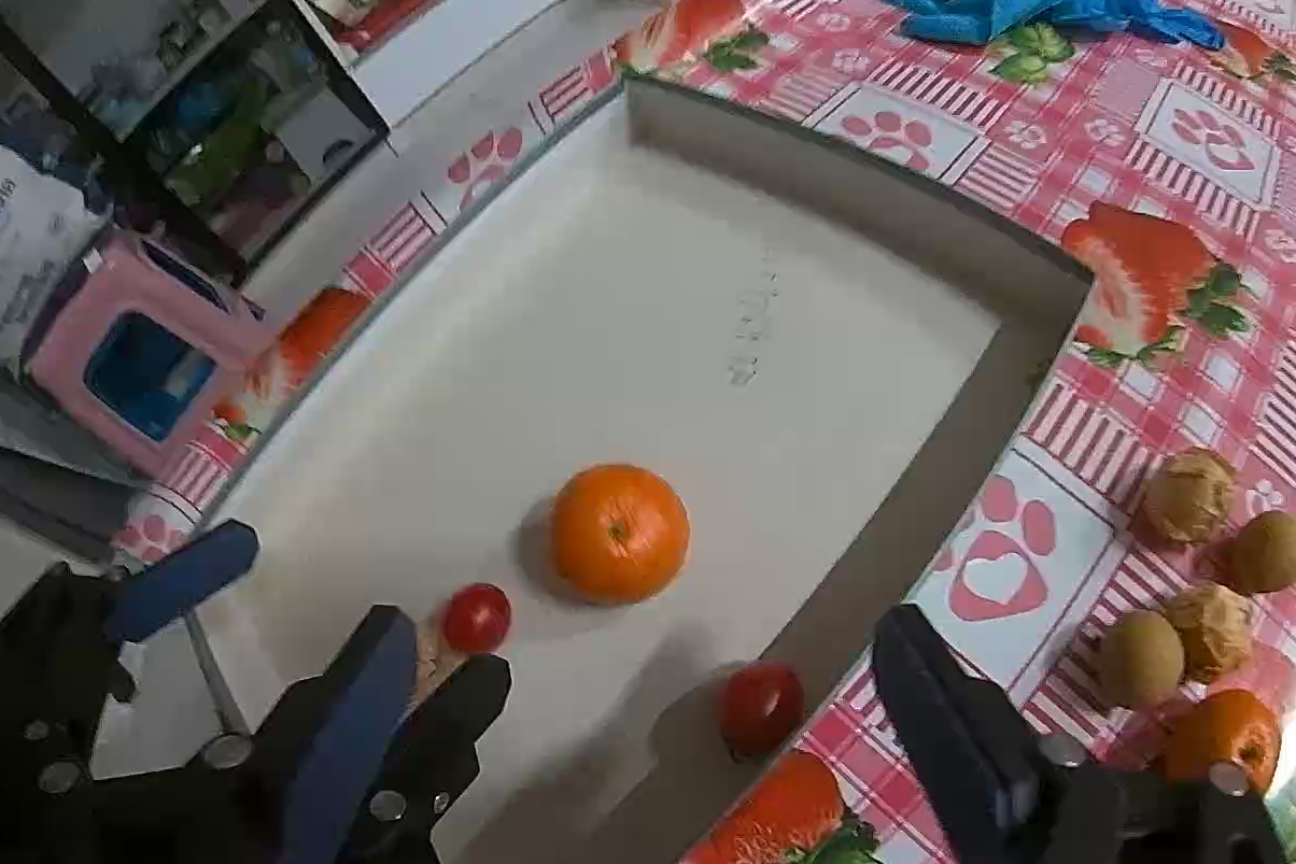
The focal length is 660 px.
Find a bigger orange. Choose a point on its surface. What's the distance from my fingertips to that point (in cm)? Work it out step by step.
Where the fingertips would meet: pixel (647, 623), depth ≈ 12.9 cm
Bigger orange: pixel (619, 527), depth ≈ 17.3 cm
Forward = object depth − fingertip depth = 17.3 − 12.9 = 4.4 cm
Right of the fingertips ≈ -0.7 cm
Down from the fingertips ≈ -1.4 cm
Distance = √(forward² + right² + down²) = √(4.4² + (-0.7)² + (-1.4)²) = 4.7 cm
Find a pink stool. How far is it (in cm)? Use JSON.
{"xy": [148, 342], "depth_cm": 92.9}
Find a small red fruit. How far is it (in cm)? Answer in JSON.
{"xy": [476, 619], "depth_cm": 19.0}
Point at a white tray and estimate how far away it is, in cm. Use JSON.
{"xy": [709, 294], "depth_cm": 23.2}
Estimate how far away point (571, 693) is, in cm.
18.8
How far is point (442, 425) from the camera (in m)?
0.245
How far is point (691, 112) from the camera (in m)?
0.247
